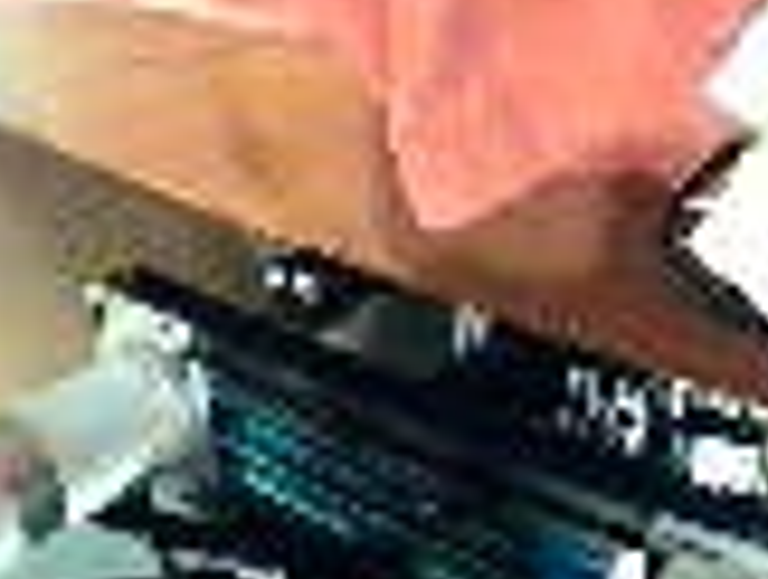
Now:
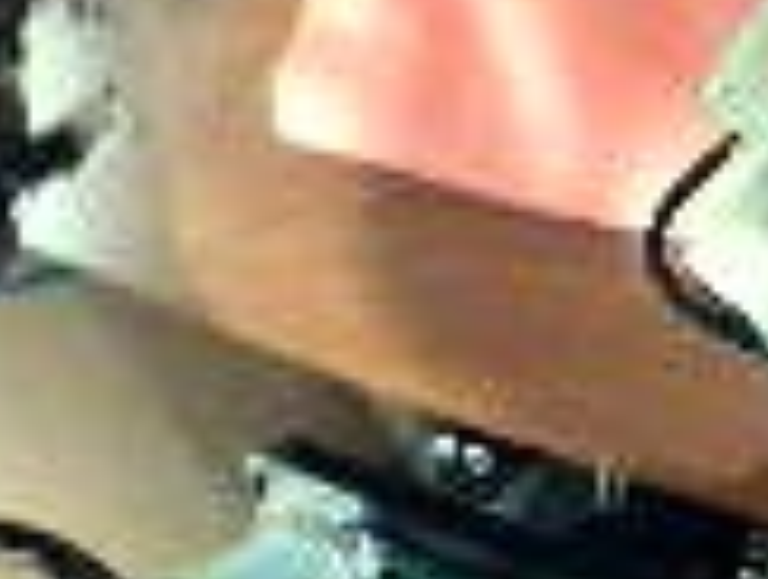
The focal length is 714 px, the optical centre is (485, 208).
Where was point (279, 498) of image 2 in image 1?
[115, 328]
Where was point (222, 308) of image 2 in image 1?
[69, 136]
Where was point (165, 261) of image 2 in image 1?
out of view
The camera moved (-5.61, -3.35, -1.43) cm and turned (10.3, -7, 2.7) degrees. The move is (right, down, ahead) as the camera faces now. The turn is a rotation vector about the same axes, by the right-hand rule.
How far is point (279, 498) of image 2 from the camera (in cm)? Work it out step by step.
In image 1: (115, 328)
Lens distortion: too large to triangulate
Estimated depth: about 56.2 cm
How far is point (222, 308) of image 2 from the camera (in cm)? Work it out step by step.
In image 1: (69, 136)
Lens distortion: too large to triangulate
Estimated depth: about 49.7 cm
